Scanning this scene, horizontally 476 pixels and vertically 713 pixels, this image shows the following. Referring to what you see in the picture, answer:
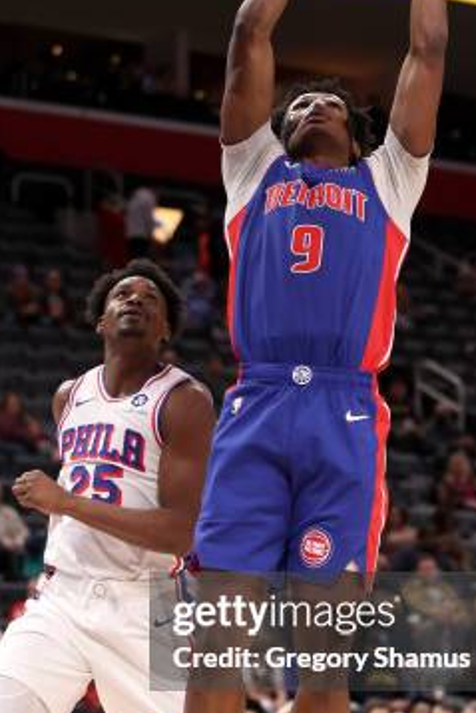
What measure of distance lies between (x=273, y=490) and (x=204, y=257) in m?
17.8

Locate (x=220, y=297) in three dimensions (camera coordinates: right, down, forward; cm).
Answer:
(-20, -65, 2286)

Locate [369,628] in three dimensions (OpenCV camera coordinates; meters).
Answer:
(0.44, 0.90, 6.85)

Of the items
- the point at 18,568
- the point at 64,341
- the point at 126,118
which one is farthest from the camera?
the point at 126,118

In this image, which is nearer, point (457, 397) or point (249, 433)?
point (249, 433)

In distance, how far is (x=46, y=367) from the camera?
782 inches

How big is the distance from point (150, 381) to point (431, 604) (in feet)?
11.8

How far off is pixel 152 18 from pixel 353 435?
885 inches

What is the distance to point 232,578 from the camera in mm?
5592

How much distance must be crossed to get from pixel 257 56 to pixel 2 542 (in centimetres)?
1037

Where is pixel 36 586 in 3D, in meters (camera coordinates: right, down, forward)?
(-0.65, 0.75, 6.69)

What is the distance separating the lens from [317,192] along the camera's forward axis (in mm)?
5855

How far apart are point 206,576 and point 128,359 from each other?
127cm

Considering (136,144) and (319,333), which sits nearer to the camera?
(319,333)

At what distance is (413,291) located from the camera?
2504 centimetres

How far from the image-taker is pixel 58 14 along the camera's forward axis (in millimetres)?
27790

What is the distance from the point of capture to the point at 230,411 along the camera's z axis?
581 centimetres

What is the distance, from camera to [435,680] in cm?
822

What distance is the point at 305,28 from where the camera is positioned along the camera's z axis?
27886 mm

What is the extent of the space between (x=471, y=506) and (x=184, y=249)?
554 cm

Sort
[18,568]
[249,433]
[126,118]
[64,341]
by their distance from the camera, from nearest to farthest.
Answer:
[249,433] → [18,568] → [64,341] → [126,118]

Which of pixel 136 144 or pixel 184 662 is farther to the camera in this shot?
pixel 136 144

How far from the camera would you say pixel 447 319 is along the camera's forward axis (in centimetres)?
2487
